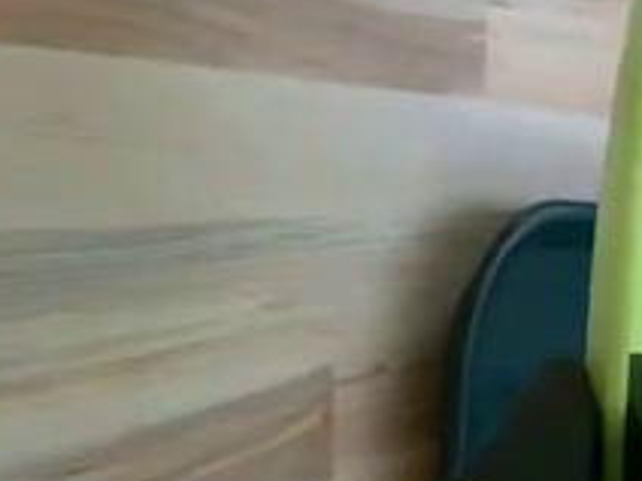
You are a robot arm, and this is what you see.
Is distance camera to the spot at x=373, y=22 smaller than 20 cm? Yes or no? No.
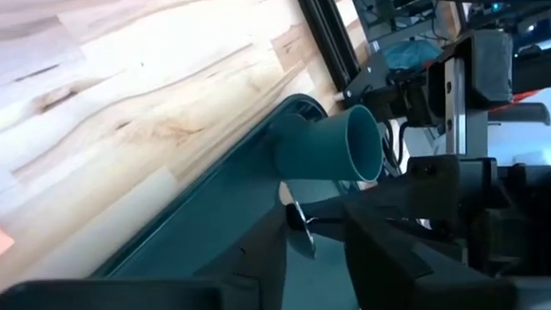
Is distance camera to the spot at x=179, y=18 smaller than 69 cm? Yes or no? Yes.
